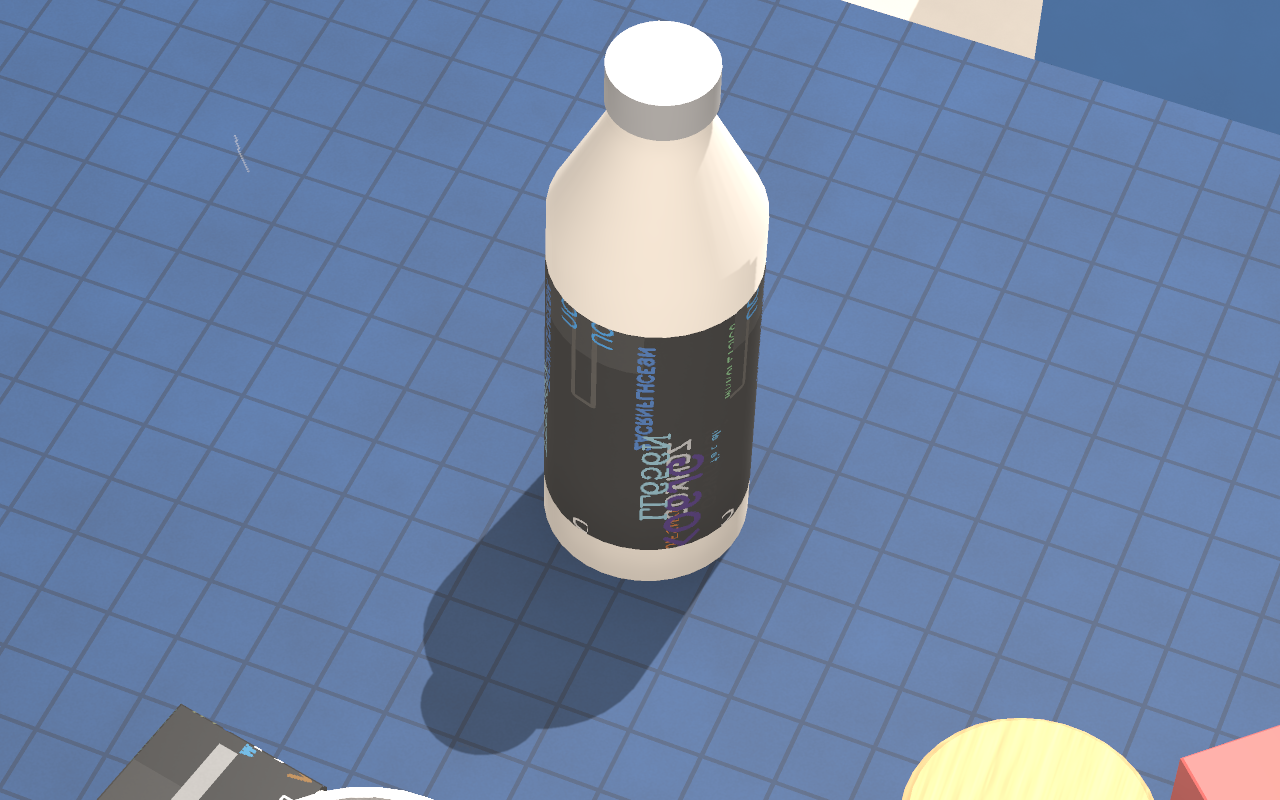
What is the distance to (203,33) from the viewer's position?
4.026 feet

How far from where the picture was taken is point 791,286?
1166mm

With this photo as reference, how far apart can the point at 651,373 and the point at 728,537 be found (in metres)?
0.09

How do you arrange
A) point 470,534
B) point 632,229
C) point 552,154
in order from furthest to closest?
point 552,154 → point 470,534 → point 632,229

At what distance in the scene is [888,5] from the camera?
8.352 ft

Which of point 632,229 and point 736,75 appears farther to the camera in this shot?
point 736,75

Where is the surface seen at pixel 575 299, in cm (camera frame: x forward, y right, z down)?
(101.2, -1.7, -2.7)

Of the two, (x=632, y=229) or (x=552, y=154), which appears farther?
(x=552, y=154)

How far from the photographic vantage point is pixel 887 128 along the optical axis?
1.21 m

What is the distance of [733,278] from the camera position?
3.291ft

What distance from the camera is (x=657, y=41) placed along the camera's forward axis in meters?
0.98

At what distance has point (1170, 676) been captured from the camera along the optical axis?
1078 mm

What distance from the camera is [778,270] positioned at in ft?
3.84

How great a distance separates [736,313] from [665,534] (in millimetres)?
89

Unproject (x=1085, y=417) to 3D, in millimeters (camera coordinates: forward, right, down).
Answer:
(1136, 132, 5)

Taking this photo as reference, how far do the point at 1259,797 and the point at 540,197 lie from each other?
313mm

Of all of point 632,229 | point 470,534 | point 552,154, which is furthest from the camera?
point 552,154

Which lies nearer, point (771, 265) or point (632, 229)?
point (632, 229)

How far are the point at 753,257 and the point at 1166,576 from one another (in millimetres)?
177

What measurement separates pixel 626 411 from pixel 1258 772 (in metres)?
0.19

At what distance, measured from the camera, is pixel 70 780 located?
104.8cm

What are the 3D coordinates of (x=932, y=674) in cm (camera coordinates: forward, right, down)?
(107.7, 8.2, 7.7)

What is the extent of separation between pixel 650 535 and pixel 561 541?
3.5 centimetres
